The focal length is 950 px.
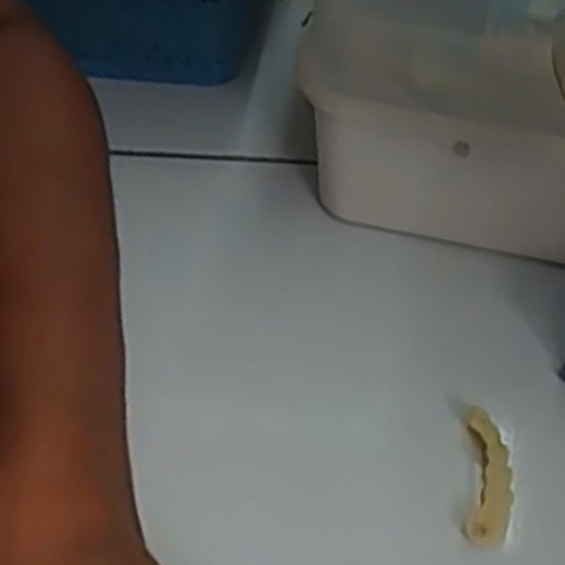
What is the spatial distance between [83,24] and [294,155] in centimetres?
12.7

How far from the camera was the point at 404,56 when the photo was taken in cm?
35.2

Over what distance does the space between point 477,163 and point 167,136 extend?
162 mm

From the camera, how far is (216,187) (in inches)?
17.16

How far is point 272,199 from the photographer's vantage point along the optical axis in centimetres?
42.9

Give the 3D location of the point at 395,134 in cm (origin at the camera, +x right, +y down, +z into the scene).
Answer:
(4.4, -5.8, 36.4)

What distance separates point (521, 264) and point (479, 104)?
80mm

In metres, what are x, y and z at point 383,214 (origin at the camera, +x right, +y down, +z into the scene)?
(0.043, -0.029, 0.405)

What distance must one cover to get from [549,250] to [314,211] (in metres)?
0.104

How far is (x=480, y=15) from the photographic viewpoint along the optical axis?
1.094 feet

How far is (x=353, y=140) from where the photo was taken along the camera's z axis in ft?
1.213

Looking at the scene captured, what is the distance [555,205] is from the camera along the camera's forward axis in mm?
368

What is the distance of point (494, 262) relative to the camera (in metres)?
0.398

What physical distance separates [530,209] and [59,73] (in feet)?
0.626

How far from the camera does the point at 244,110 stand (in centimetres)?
45.7

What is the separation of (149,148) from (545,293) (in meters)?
0.196

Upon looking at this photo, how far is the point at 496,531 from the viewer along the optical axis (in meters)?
0.318

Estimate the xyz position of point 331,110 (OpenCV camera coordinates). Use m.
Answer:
(0.019, -0.067, 0.364)
